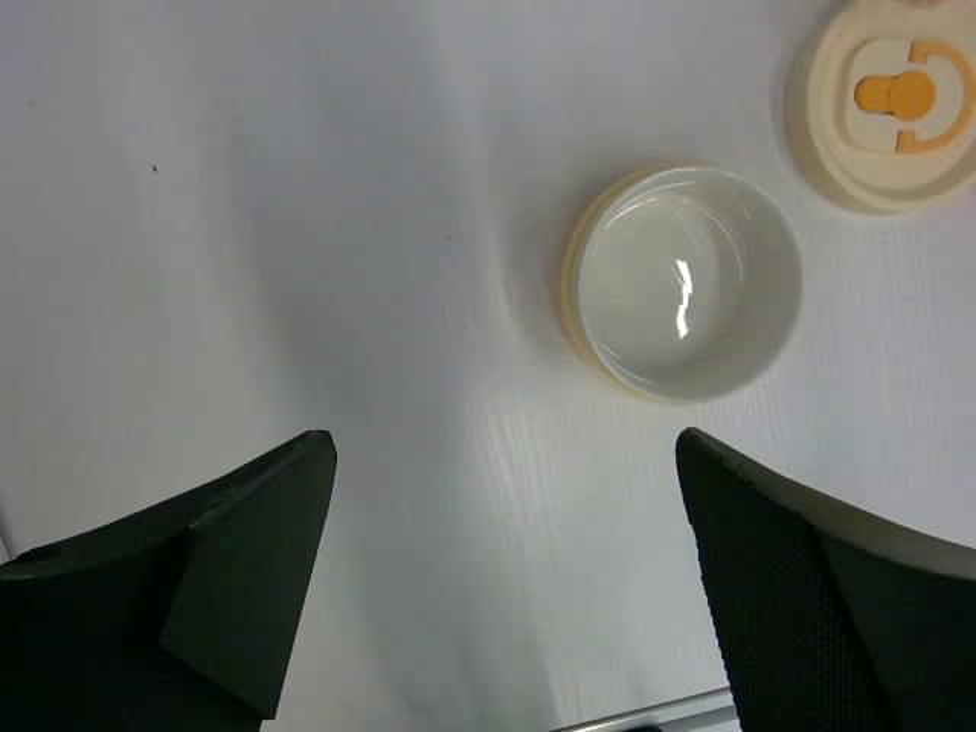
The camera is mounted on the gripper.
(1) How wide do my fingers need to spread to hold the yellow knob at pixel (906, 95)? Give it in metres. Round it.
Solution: 0.02 m
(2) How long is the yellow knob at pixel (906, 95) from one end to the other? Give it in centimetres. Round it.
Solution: 4 cm
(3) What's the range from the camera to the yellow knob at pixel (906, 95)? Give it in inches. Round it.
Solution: 12 in
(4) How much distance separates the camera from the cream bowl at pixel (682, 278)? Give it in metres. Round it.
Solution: 0.32 m
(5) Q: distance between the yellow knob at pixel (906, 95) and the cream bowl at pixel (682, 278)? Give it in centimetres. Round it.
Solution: 15 cm
